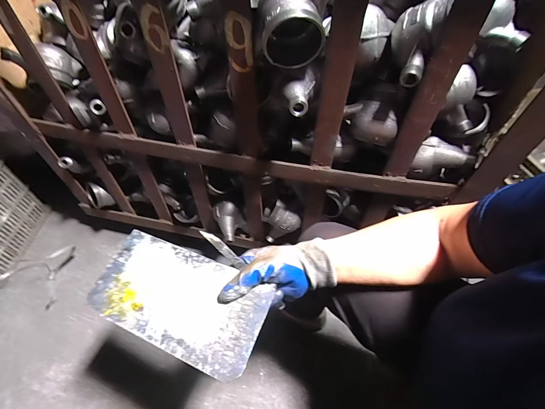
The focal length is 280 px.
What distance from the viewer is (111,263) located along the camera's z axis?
15.94 inches

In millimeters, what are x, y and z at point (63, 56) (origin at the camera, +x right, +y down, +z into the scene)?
(-409, -289, 555)

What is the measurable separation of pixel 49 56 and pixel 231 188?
0.43m

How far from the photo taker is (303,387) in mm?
700

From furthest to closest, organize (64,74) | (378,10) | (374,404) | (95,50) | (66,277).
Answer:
1. (66,277)
2. (374,404)
3. (64,74)
4. (95,50)
5. (378,10)

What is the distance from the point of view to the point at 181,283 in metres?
0.38

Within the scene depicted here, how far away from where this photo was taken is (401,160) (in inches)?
18.89

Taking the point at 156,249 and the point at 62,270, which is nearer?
the point at 156,249

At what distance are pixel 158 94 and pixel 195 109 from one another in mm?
67

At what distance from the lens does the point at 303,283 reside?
372mm

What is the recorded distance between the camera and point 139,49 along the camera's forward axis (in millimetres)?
464

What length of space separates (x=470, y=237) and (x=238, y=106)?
15.02 inches

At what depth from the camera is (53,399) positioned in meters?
0.68

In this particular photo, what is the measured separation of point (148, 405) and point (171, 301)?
1.588 ft

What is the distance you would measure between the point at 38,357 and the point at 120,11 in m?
0.84

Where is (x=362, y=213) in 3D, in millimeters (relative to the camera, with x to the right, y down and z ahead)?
(208, 22, 653)

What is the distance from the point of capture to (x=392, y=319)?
39.8 cm

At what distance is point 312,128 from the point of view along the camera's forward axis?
20.52 inches

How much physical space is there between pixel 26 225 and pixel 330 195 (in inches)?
38.91

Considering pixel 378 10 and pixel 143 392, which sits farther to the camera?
pixel 143 392

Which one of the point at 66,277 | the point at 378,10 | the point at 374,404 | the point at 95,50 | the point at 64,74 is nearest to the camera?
the point at 378,10

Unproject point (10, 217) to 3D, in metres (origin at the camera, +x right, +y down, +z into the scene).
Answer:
(-0.808, 0.040, 0.876)

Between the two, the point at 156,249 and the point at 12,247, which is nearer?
the point at 156,249
